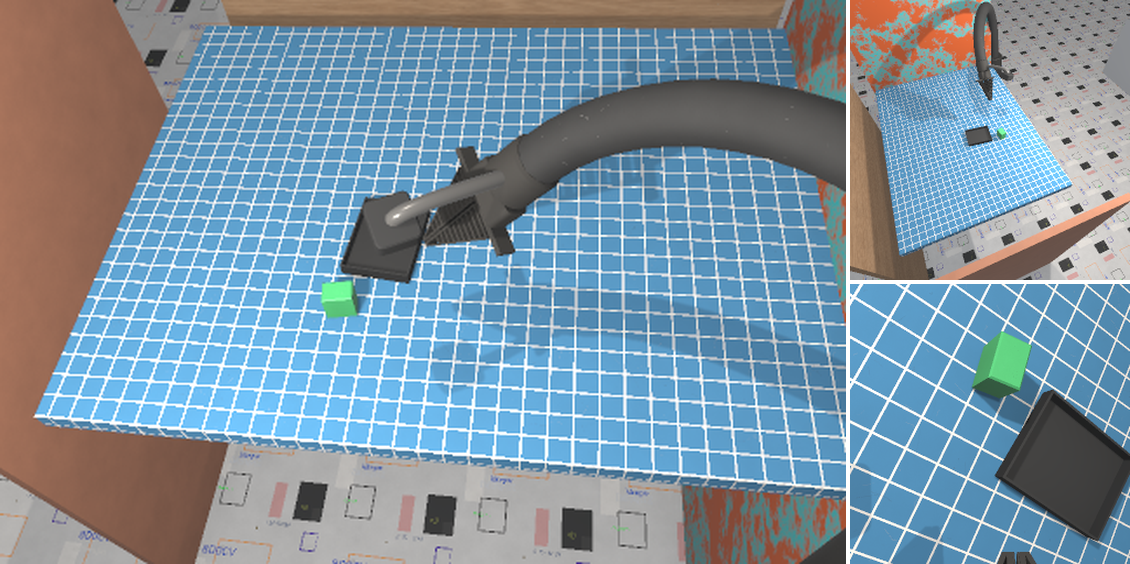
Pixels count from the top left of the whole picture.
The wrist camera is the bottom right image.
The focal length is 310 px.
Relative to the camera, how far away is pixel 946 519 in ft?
0.765

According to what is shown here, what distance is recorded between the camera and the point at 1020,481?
10.06 inches

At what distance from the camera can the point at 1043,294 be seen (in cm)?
28.2

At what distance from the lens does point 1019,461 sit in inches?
10.11

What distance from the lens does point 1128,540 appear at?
0.297 m

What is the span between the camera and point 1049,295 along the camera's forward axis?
28.4 cm
